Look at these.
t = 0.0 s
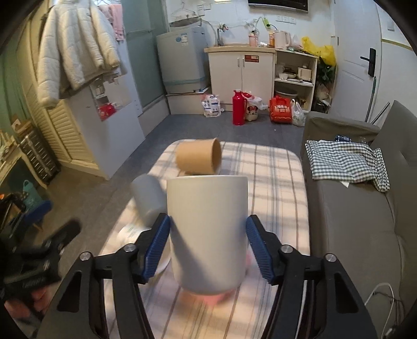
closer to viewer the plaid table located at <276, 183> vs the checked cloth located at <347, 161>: The plaid table.
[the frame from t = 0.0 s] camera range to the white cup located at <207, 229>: 10 centimeters.
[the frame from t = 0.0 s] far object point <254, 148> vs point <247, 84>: Point <247, 84>.
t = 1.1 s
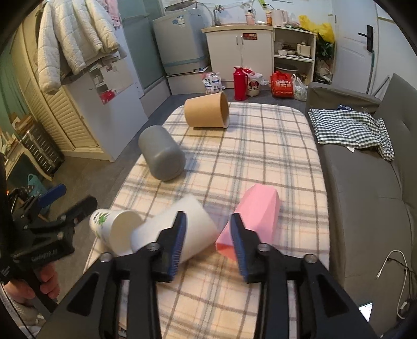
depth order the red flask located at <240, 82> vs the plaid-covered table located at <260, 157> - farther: The red flask.
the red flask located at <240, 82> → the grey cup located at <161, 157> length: 145 centimeters.
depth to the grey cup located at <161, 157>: 26 centimeters.
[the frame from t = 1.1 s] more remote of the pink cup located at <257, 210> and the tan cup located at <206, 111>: The tan cup.
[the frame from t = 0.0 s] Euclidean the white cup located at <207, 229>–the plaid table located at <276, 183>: 30 centimeters.
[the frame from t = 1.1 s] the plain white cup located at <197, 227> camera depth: 17 centimeters.
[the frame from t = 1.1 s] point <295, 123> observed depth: 35 centimeters.
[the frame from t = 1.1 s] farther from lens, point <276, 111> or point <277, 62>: Point <277, 62>.
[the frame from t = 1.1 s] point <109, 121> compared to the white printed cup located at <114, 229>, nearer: The white printed cup located at <114, 229>.
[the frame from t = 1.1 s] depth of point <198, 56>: 142 centimeters.
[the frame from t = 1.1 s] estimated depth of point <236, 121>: 39 centimeters.
